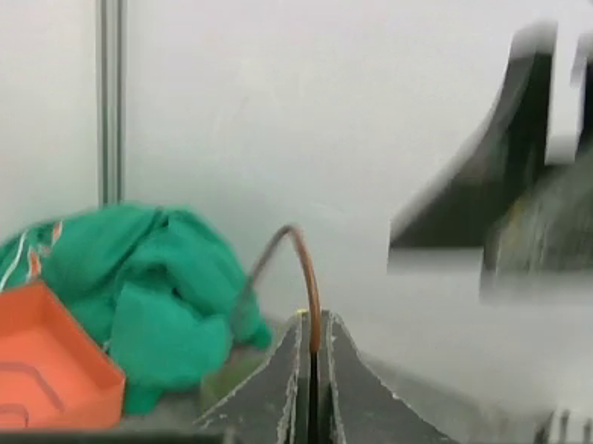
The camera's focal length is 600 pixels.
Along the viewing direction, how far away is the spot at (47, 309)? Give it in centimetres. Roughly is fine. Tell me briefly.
73 cm or so.
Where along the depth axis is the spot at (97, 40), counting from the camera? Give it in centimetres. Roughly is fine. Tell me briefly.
It's roughly 85 cm from the lens.
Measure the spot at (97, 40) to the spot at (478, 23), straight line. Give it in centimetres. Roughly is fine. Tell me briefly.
About 52 cm apart.
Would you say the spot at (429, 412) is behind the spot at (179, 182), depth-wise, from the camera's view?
no
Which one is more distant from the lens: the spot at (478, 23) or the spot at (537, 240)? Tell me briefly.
The spot at (478, 23) is the more distant one.
